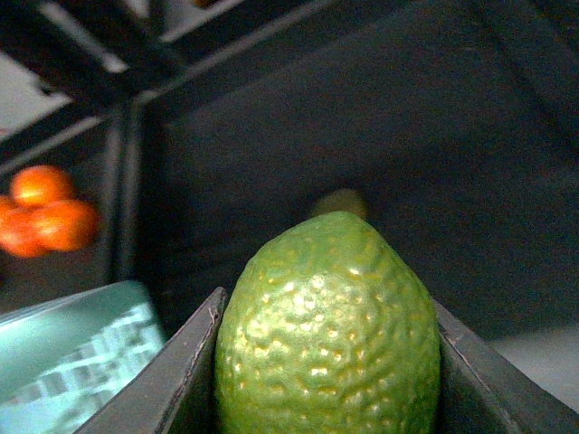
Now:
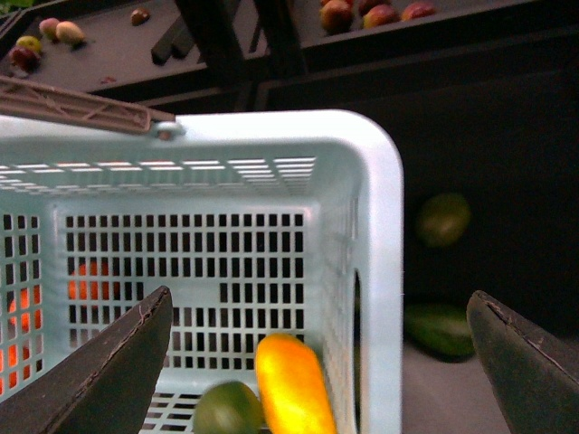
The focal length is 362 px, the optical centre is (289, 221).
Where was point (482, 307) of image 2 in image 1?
on the gripper
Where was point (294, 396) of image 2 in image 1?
out of view
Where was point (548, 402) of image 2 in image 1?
on the gripper
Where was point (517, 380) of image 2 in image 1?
on the gripper
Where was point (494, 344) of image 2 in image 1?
on the gripper
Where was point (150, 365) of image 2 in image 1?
on the gripper
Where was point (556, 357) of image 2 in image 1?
on the gripper
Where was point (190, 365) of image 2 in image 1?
out of view
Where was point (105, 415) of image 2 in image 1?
on the gripper
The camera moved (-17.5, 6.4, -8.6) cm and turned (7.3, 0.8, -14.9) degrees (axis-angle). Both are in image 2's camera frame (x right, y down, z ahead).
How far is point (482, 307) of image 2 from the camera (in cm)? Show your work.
Match in image 1: it moves with the camera, so can't triangulate
Estimated depth ≈ 9.4 cm
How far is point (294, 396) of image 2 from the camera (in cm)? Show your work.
Match in image 1: out of view, so can't triangulate
Estimated depth ≈ 30.8 cm
